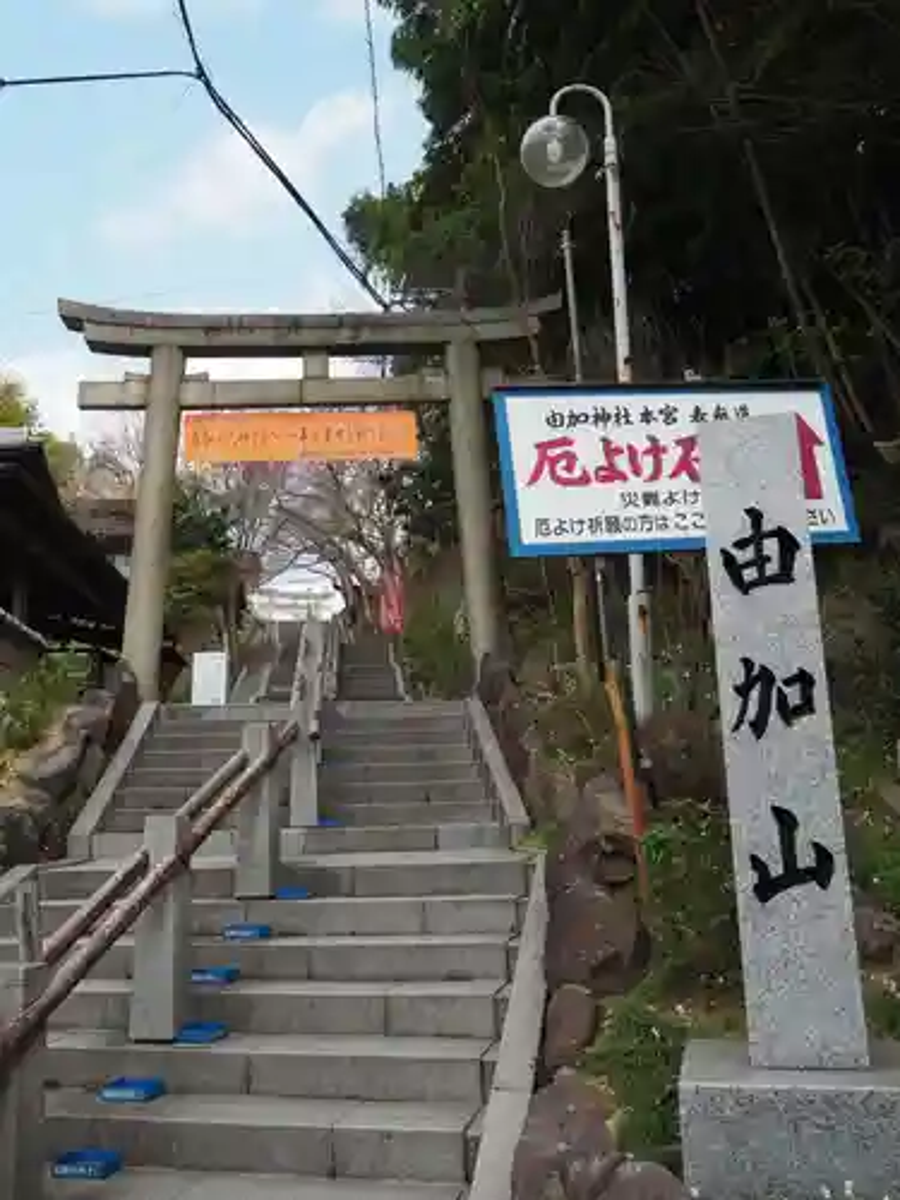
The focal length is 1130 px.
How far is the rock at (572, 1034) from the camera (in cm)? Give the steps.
Edge pixels: (564, 984), (553, 1073)
Actual span ≈ 38.3 cm
Apparent span = √((564 − 553)² + (1073 − 984)²) = 90 px
Depth = focal length × actual span / apparent span = 1130 × 38.3 / 90 = 480.9 cm
